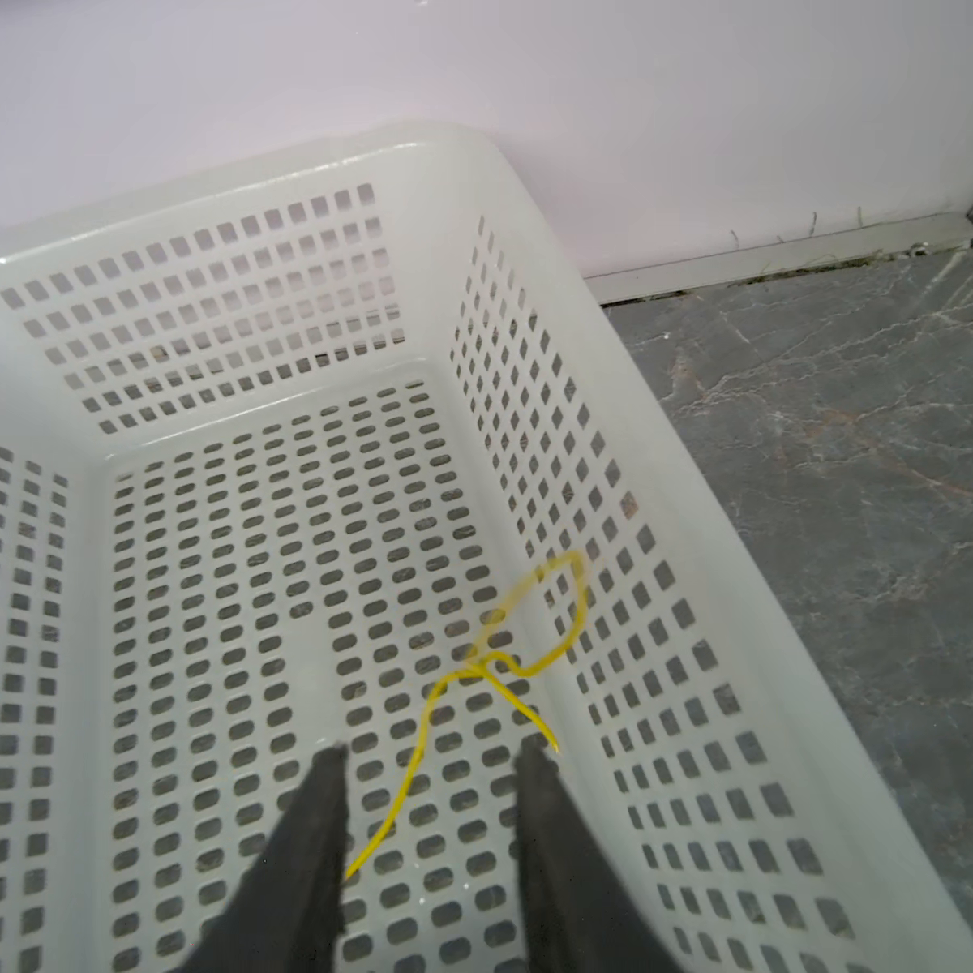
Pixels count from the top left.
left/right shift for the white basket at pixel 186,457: left 12.5 cm
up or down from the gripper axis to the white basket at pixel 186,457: down
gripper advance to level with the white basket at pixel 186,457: 19.9 cm
